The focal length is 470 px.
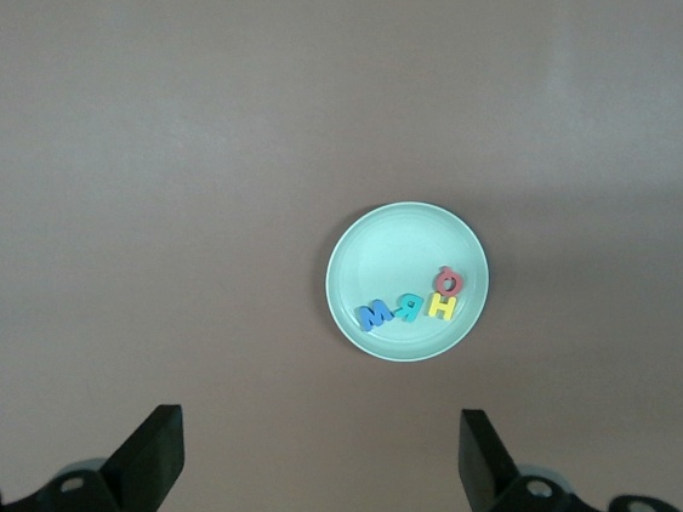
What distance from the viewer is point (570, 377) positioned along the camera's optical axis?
0.631m

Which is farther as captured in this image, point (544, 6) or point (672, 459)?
point (672, 459)

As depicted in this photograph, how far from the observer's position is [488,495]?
11.8 cm

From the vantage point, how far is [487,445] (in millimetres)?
125

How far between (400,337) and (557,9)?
0.442 meters

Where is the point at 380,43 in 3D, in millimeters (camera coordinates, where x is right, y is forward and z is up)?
(46, 548, 250)

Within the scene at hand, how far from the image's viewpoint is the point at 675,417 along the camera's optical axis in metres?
0.649

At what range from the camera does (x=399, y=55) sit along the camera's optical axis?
55.1cm

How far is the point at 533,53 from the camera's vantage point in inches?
21.93

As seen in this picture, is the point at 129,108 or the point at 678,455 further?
the point at 678,455

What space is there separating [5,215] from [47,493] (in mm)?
578

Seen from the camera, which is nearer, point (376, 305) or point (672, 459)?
point (376, 305)

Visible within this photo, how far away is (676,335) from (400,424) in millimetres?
396

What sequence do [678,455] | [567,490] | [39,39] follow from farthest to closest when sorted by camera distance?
[678,455] → [39,39] → [567,490]

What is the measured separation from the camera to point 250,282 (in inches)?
23.23

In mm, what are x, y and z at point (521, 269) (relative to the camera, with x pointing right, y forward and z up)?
(232, 602, -18)

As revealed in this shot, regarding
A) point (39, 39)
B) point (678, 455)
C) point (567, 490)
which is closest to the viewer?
point (567, 490)

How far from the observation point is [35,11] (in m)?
0.527

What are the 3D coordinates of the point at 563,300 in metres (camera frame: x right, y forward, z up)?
(0.293, 0.612, -0.059)

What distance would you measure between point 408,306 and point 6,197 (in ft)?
1.637

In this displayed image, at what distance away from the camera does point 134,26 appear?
534 millimetres

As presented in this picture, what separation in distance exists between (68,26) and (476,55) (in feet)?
1.538

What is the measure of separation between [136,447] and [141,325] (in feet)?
1.679
